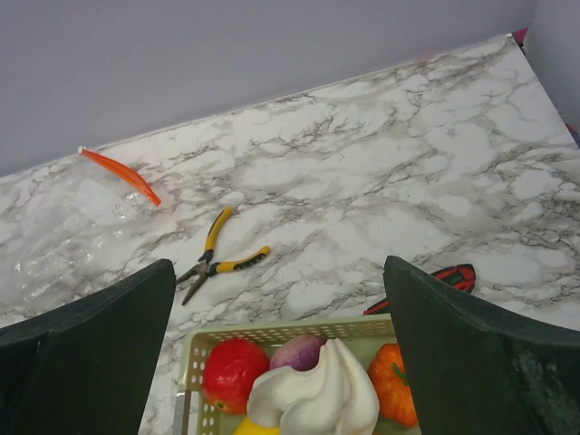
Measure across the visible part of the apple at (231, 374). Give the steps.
Actual size ≈ 7.7 cm
Edge pixels: (214, 406), (250, 341)
Apparent size = √((250 - 214)² + (406 - 341)²) = 74 px
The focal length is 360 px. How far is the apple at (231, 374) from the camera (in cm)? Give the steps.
Distance from the camera = focal length · actual size / apparent size = 360 · 7.7 / 74 = 37.5 cm
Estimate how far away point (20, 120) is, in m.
0.660
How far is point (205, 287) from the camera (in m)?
0.525
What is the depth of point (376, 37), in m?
0.578
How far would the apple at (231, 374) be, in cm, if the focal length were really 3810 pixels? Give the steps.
Distance from the camera = focal length · actual size / apparent size = 3810 · 7.7 / 74 = 396.4 cm
